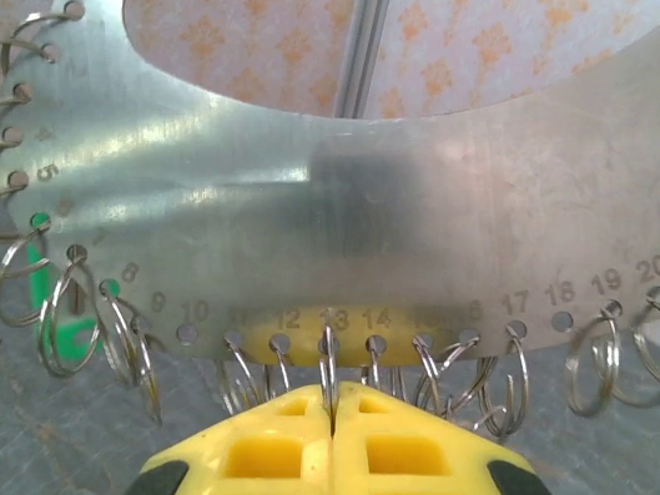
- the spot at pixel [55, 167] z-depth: 102 millimeters
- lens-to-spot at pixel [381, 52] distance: 752 millimeters
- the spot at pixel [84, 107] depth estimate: 101 millimeters
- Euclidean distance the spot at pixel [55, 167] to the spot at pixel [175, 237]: 30 millimeters
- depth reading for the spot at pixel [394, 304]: 101 millimeters
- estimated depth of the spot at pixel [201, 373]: 350 millimeters
